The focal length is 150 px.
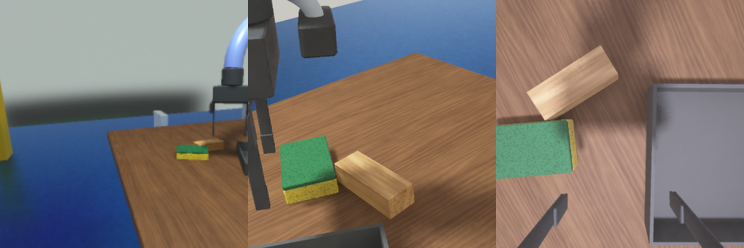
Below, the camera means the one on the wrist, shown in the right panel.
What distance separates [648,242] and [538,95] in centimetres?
23.8

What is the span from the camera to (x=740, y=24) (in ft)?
0.617

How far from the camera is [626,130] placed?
0.648ft

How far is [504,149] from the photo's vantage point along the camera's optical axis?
6.73 inches

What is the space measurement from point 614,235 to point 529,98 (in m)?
0.217

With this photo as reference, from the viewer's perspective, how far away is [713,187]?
20.1 cm

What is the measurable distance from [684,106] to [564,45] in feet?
0.553

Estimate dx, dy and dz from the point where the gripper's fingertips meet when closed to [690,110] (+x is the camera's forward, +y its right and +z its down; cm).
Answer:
(7.4, 9.1, -7.7)

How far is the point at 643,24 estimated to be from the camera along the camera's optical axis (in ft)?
0.615

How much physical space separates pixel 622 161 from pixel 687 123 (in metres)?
0.097

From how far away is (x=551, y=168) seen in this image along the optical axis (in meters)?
0.173

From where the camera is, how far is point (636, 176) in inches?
7.96

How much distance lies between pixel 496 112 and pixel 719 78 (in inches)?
11.37

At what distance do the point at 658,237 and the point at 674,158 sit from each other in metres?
0.094

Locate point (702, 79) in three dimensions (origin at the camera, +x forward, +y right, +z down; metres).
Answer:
(0.193, 0.106, -0.057)

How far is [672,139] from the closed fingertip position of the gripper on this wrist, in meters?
0.110

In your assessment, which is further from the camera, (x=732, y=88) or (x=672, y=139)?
(x=672, y=139)

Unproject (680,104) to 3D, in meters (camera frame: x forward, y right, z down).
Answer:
(0.192, 0.077, -0.025)

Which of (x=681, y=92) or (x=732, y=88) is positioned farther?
(x=681, y=92)

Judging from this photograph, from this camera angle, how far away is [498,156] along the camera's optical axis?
17.1 cm

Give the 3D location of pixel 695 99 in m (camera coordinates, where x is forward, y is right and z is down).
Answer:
(0.192, 0.096, -0.031)

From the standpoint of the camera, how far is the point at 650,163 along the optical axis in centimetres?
16.9

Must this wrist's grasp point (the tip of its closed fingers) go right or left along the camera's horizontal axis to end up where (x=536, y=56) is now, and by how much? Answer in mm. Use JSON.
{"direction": "left", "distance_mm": 104}
